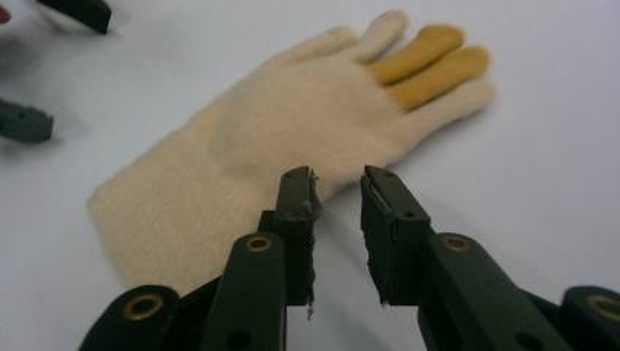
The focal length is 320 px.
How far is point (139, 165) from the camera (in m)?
0.145
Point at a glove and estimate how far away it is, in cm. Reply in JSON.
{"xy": [332, 108], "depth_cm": 13.4}
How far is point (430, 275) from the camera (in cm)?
6.7
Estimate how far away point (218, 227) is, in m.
0.103
